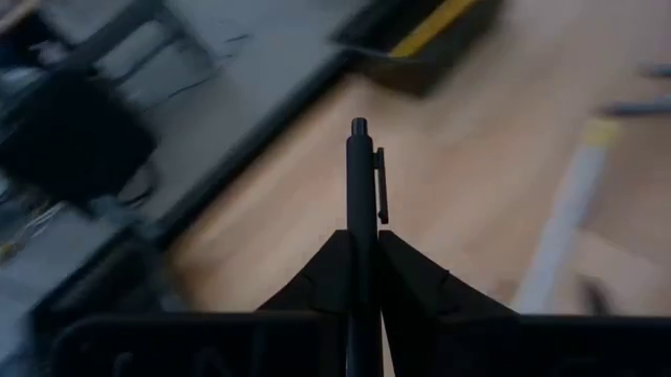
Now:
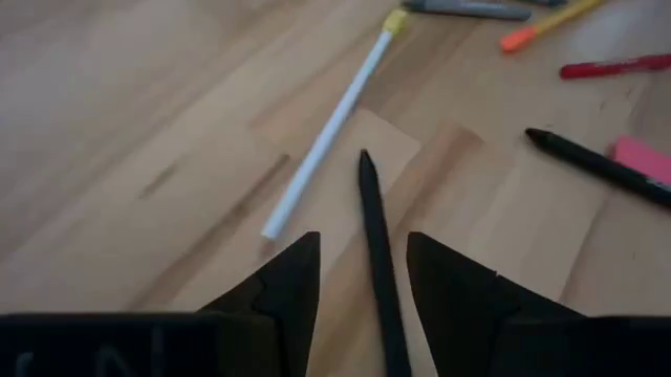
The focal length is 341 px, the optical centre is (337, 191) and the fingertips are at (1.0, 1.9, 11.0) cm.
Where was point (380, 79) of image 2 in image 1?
[596, 196]
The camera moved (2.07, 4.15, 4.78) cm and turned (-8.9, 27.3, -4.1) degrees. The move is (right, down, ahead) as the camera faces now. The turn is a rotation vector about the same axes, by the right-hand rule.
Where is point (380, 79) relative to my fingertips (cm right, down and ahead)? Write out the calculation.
Same point in image 1: (596, 196)
Lens distortion: small
Without the rotation = (596, 196) rotated by (8.9, -27.3, 4.1) degrees = (398, 156)
Shift in y = 156 - 79 = 77 px
Pixels from centre = 156 - 191 = -35 px
Depth = (focal length * move down - pixels from centre * move ahead) / shift = (341 * 4.15 - (-35) * 4.78) / 77 = (1415.15 - (-167.3)) / 77 = 1582.45 / 77 = 20.6 cm
Right of the camera = (x - centre x) * depth / focal length = (380 - 337) * 20.6 / 341 = 2.6 cm
Down from the camera = (y - centre y) * depth / focal length = (79 - 191) * 20.6 / 341 = -6.8 cm
From the fingertips = (right, down, depth) - fingertips = (2.6, -6.8, 20.6) - (1.0, 1.9, 11.0) = (1.6, -8.7, 9.6) cm
If I closed now, would that point be between the fingertips? no
